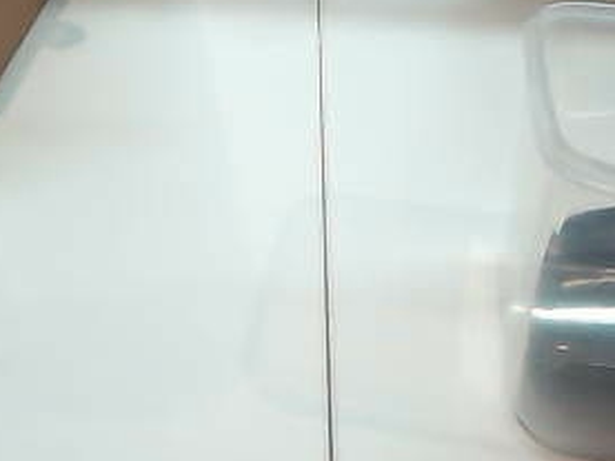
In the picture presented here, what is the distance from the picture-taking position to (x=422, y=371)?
0.353 metres

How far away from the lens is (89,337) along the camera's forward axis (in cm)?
35.6

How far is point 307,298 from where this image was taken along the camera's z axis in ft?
1.255

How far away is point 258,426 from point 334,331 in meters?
0.056

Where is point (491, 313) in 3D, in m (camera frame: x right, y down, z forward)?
(0.070, 0.031, 0.384)

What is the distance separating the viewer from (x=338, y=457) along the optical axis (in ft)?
1.041

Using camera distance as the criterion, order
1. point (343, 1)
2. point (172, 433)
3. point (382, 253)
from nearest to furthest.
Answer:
point (172, 433)
point (382, 253)
point (343, 1)

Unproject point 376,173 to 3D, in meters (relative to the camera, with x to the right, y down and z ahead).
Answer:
(0.032, -0.026, 0.466)

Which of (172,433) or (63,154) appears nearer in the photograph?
(172,433)

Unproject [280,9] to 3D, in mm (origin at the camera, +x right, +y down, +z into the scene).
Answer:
(-17, -140, 630)

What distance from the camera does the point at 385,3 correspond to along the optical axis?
25.68 inches

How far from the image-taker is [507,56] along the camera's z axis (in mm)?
588

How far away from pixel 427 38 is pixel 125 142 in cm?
21.8

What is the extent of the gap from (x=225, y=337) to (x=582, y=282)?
0.417ft

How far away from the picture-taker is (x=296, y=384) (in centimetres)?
34.3

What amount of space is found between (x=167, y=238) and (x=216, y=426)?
0.356 feet

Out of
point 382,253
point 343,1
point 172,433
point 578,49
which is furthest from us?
point 343,1

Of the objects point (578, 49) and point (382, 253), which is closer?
point (578, 49)

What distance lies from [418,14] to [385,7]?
0.023 meters

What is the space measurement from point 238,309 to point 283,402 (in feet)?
0.167

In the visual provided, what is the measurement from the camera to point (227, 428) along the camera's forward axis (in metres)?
0.324

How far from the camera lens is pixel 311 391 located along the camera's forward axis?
0.341 metres

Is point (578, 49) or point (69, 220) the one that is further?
point (69, 220)
